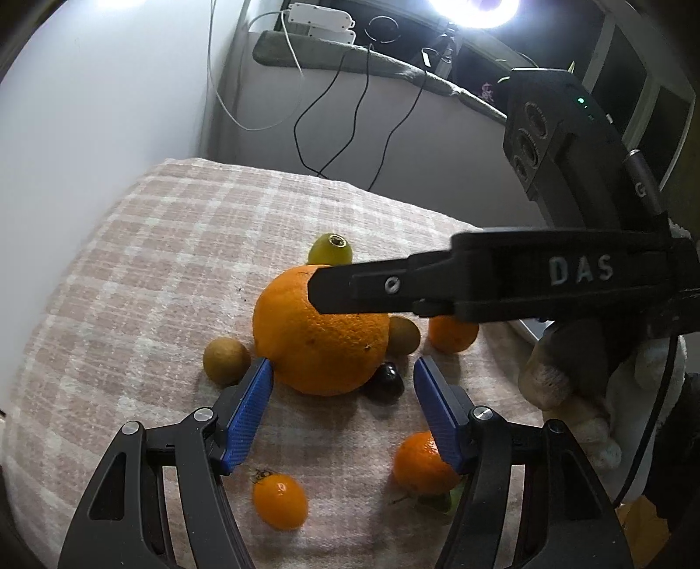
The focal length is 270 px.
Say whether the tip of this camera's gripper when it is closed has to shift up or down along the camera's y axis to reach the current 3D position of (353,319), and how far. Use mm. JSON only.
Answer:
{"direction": "up", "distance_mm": 22}

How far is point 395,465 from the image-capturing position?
0.381ft

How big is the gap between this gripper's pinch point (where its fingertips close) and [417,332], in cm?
6.6

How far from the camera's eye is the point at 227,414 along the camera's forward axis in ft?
0.241

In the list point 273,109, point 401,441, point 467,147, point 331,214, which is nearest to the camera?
point 401,441

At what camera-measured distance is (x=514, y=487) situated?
0.126 m

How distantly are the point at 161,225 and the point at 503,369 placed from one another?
12.82 inches

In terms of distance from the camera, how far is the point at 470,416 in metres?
0.072

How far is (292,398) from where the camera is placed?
14.0 cm

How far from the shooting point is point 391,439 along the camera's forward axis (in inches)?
5.45

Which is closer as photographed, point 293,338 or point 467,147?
point 293,338

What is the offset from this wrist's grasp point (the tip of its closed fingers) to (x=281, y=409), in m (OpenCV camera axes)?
(-0.035, 0.029, 0.003)

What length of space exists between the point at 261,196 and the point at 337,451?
239 mm

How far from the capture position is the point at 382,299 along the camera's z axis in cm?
8.7

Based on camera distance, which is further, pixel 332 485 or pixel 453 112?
pixel 453 112

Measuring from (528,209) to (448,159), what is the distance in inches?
13.21

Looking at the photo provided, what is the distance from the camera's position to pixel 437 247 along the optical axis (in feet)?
0.956

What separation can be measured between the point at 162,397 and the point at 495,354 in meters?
0.252

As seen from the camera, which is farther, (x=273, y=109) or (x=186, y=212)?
(x=273, y=109)

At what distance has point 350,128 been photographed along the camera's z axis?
19.06 inches

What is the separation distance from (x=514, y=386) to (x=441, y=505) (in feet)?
0.427

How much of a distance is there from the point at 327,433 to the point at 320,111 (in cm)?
54.1

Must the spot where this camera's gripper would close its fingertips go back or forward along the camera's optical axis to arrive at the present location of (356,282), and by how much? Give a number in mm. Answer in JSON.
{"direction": "back", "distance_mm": 39}

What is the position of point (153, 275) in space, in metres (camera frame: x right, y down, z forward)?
(-0.139, -0.011, 0.160)

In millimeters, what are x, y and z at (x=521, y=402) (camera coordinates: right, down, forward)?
(149, 95, 178)

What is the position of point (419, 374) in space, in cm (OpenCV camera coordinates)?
(3.2, 3.6, 10.9)

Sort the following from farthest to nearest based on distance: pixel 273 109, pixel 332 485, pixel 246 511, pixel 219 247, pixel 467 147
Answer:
pixel 467 147, pixel 273 109, pixel 219 247, pixel 332 485, pixel 246 511
